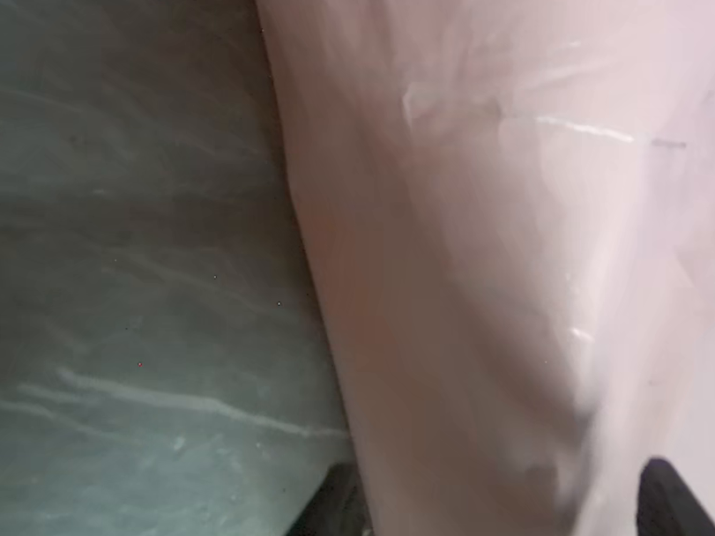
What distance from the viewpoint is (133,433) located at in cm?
14.7

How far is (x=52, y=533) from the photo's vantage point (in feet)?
0.464

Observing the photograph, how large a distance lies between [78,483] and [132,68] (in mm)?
80

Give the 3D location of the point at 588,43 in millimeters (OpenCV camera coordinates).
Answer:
(27, -25, 64)

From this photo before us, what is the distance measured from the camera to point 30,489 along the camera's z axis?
0.456 feet

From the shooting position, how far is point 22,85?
5.23 inches

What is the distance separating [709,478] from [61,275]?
0.143 meters

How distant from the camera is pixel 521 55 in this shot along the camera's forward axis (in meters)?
0.063

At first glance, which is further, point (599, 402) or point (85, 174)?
point (85, 174)

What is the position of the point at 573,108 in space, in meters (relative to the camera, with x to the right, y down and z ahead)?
(0.026, -0.018, 0.067)

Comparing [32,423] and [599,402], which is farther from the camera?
[32,423]

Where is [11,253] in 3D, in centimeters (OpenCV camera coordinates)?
(-6.3, -0.5, 13.4)

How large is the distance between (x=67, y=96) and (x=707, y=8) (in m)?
0.125

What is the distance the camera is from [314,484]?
0.560ft

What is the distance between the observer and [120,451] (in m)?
0.147

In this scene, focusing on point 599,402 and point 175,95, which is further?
point 175,95

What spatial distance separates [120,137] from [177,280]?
32 millimetres

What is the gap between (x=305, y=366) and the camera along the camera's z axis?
167 millimetres

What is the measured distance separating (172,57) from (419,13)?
0.098 meters

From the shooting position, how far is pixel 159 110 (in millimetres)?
145

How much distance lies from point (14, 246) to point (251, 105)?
0.055 meters
